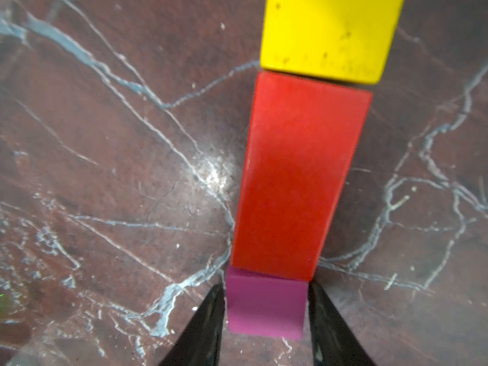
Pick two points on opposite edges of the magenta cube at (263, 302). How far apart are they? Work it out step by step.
Actual size ≈ 3.0 cm
Edge pixels: (226, 298), (305, 308)
Apparent size = √((305 − 226)² + (308 − 298)²) = 80 px
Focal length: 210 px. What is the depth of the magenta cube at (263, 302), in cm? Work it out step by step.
Depth = focal length × actual size / apparent size = 210 × 3.0 / 80 = 7.9 cm
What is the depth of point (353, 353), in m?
0.060
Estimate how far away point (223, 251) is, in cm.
9.2
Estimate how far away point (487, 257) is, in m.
0.082
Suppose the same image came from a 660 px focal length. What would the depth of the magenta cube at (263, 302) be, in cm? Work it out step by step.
Depth = focal length × actual size / apparent size = 660 × 3.0 / 80 = 24.8 cm
